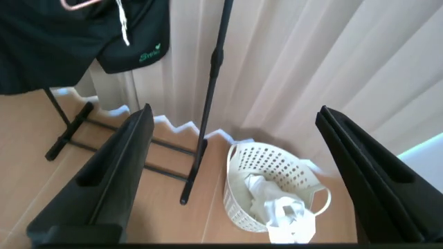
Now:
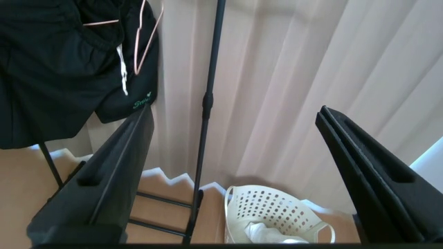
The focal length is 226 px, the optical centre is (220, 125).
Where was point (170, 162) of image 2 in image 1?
[176, 110]
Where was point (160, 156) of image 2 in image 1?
[166, 104]
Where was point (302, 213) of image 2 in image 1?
[302, 173]
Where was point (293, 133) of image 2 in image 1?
[306, 95]
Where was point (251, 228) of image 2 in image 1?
[251, 179]
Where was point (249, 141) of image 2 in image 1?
[258, 98]
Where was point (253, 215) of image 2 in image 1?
[254, 168]
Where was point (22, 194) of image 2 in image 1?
[33, 131]
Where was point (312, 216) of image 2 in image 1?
[311, 177]
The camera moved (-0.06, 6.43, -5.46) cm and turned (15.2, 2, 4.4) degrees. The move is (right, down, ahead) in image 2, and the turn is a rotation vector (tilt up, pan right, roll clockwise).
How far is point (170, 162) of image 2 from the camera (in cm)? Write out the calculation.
Same point in image 1: (176, 110)
Lens distortion: small
Corrected for the turn = (176, 110) rotated by (-15.2, -2, -4.4) degrees = (168, 175)
Shift in y = 175 - 162 = 13 px
Pixels from centre = 175 - 125 = 50 px
Depth = (focal length × move down - pixels from centre × move ahead) / shift = (226 × 6.43 - 50 × (-5.46)) / 13 = (1453.18 - (-273)) / 13 = 1726.18 / 13 = 132.8 cm
